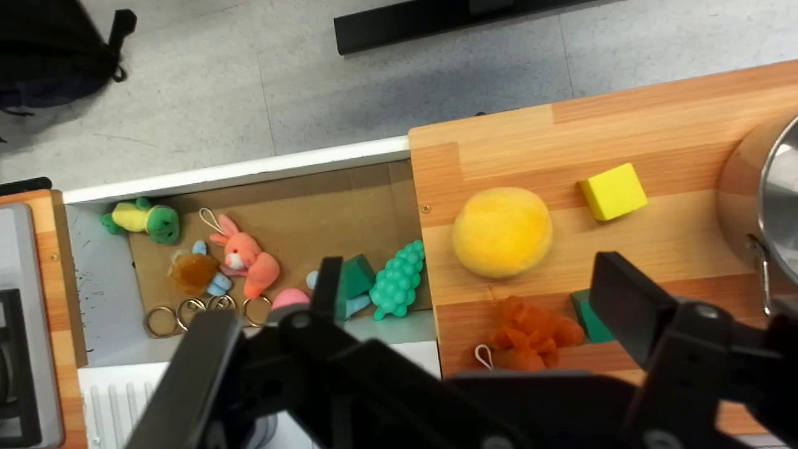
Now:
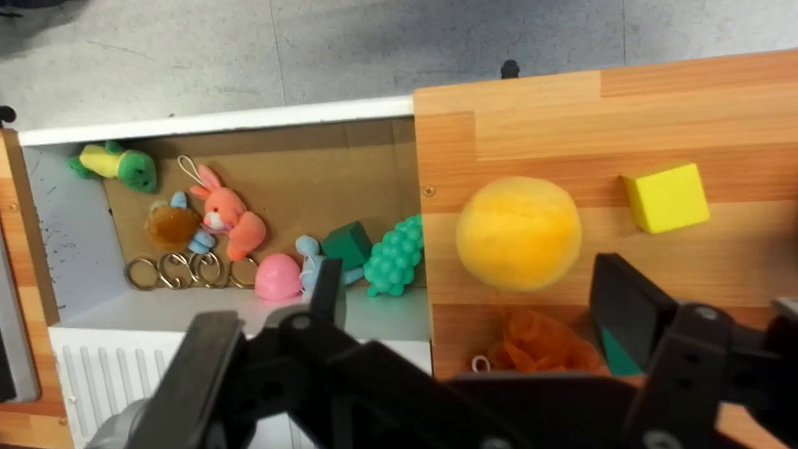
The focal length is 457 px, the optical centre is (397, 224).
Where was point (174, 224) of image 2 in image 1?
[196, 268]
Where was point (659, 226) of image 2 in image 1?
[611, 213]
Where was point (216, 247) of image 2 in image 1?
[231, 290]
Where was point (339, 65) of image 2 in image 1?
[327, 140]
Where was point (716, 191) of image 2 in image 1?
[651, 188]
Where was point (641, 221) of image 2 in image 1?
[596, 212]
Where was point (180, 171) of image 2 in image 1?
[200, 223]
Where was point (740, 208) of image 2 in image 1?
[673, 199]
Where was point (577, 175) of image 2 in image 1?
[544, 184]
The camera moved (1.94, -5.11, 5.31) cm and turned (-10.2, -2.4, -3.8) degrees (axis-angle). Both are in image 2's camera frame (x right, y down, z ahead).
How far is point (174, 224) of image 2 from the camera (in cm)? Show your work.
Same point in image 1: (196, 268)
Lens distortion: small
Corrected for the turn = (196, 268) rotated by (10.2, 2.4, 3.8) degrees = (218, 174)
Parallax in y = 174 - 224 = -50 px
Pixels from centre = 174 - 224 = -50 px
Depth = (focal length * move down - pixels from centre * move ahead) / parallax = (457 * (-5.11) - (-50) * 5.31) / (-50) = (-2335.27 - (-265.5)) / (-50) = -2069.77 / (-50) = 41.4 cm
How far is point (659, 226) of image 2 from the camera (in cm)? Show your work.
Same point in image 1: (611, 213)
Lens distortion: small
Corrected for the turn = (611, 213) rotated by (10.2, 2.4, 3.8) degrees = (642, 145)
Parallax in y = 145 - 226 = -81 px
Pixels from centre = 145 - 224 = -79 px
Depth = (focal length * move down - pixels from centre * move ahead) / parallax = (457 * (-5.11) - (-79) * 5.31) / (-81) = (-2335.27 - (-419.49)) / (-81) = -1915.78 / (-81) = 23.7 cm
